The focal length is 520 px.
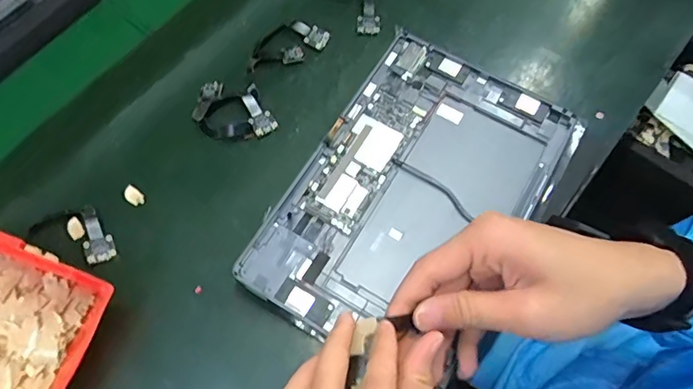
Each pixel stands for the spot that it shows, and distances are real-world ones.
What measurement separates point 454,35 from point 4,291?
1.415 ft

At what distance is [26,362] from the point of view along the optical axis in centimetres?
35.8

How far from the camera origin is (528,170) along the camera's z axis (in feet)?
1.33

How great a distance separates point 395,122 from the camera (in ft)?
1.39

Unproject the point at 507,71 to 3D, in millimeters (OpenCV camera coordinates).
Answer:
(145, -111, 466)

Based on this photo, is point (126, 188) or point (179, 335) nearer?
point (179, 335)

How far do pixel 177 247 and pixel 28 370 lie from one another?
128mm

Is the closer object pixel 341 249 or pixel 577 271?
pixel 577 271

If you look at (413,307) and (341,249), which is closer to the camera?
(413,307)

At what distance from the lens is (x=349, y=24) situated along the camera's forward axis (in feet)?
1.61

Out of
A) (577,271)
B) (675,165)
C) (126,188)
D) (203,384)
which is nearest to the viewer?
(577,271)

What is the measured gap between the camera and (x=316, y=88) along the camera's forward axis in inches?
18.41

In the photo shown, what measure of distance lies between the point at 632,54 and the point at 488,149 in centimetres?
17.3

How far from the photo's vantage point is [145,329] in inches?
15.22

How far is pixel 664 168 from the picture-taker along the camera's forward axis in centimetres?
65.0

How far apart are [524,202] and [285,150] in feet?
0.65

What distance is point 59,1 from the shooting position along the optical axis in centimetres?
48.6

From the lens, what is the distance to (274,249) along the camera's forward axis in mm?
379

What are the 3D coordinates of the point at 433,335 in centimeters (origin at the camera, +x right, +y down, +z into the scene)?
(4.8, 7.7, 28.1)

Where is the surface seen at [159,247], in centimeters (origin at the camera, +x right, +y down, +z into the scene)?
(-14.8, 4.2, 40.7)

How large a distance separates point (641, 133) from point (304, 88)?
0.50 meters

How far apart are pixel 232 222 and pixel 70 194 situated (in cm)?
13.7

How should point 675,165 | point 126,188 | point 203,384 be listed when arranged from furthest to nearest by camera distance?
point 675,165, point 126,188, point 203,384
